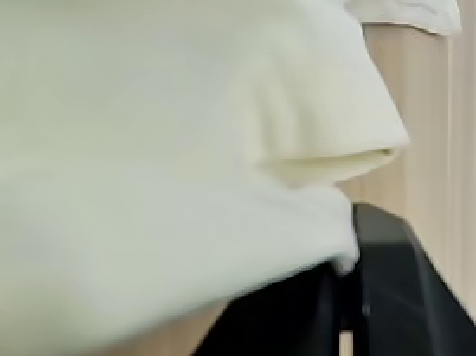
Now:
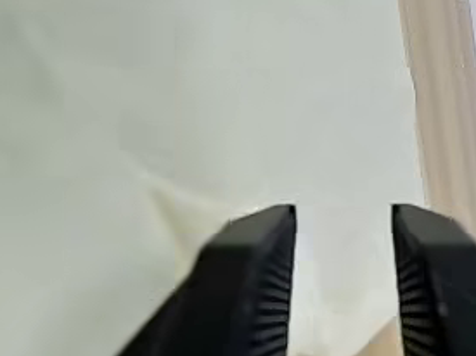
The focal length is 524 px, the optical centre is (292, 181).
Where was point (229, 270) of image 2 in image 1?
on the gripper
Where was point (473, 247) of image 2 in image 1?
on the gripper
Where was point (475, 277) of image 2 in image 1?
on the gripper
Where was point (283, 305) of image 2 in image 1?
on the gripper
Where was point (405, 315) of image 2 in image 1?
on the gripper
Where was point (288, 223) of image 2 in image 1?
on the gripper
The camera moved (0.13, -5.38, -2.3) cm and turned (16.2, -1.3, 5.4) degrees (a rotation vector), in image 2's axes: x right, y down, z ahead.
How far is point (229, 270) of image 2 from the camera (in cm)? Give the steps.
In image 1: it moves with the camera, so can't triangulate
Estimated depth ≈ 7.0 cm
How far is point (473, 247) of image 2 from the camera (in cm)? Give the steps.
In image 1: it moves with the camera, so can't triangulate
Estimated depth ≈ 7.5 cm
